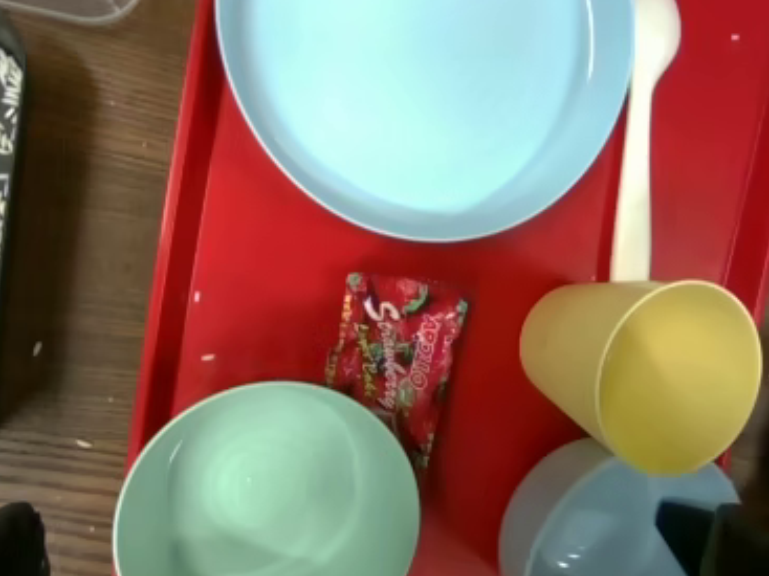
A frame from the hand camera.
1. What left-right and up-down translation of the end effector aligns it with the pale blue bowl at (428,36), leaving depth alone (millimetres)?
21 millimetres to the right; 44 millimetres up.
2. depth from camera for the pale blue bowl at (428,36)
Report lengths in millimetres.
300 millimetres.
